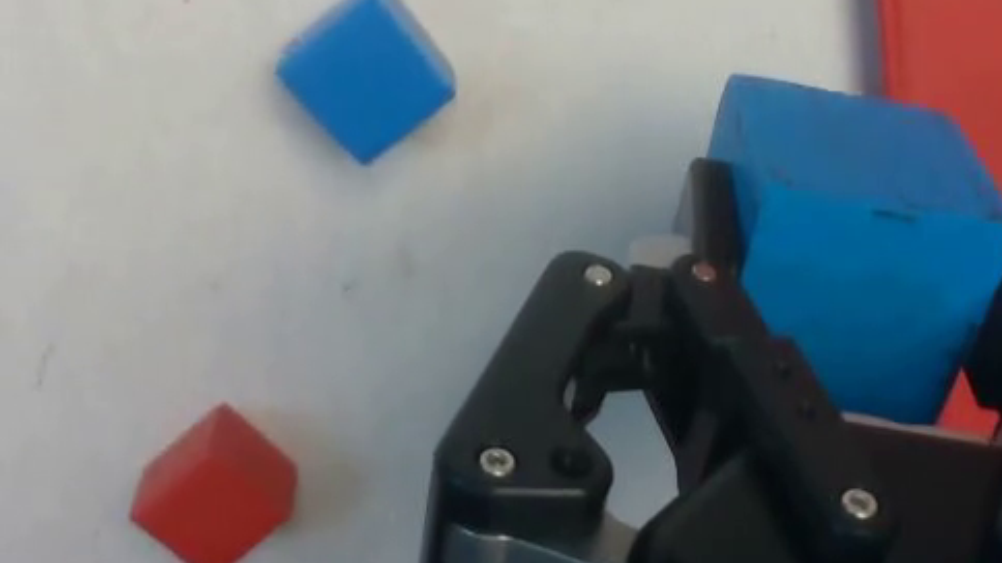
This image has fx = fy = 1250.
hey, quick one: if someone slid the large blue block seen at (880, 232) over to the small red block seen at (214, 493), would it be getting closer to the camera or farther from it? Farther
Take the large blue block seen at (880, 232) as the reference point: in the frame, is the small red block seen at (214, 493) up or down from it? Down
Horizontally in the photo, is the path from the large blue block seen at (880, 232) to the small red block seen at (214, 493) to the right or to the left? Left
